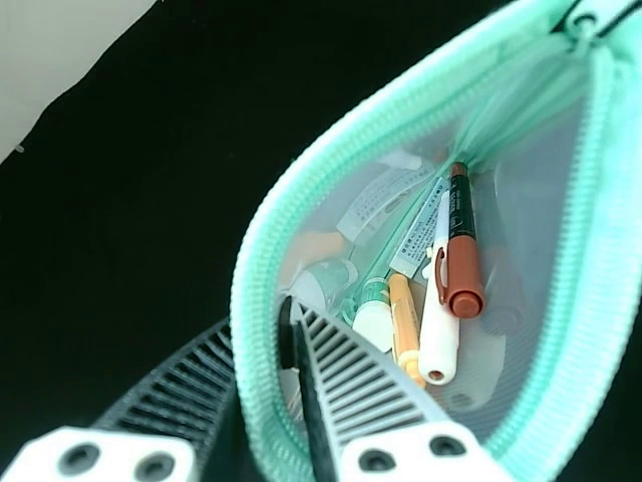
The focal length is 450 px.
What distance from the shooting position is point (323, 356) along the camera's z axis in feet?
0.35

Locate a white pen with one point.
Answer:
(439,316)

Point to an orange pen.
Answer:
(403,326)

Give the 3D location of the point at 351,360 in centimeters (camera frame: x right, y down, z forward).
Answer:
(0.7, 2.7, 10.3)

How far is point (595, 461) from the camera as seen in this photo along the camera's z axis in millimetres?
231

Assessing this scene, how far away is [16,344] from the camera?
1.078 ft

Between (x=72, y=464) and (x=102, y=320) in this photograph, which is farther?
(x=102, y=320)

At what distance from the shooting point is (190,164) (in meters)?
0.29

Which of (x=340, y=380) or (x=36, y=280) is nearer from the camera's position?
(x=340, y=380)

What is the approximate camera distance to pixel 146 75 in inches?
11.61

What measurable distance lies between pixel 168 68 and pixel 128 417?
256mm

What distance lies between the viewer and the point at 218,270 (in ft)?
0.93

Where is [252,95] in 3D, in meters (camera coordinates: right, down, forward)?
(-0.041, -0.088, 0.274)

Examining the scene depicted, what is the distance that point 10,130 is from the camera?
0.33 meters

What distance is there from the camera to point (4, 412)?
0.34 meters

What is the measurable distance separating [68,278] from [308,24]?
23.1 cm

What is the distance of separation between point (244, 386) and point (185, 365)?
0.01 metres

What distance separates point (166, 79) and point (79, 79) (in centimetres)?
6.7

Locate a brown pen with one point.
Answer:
(463,252)

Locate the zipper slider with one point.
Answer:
[591,15]
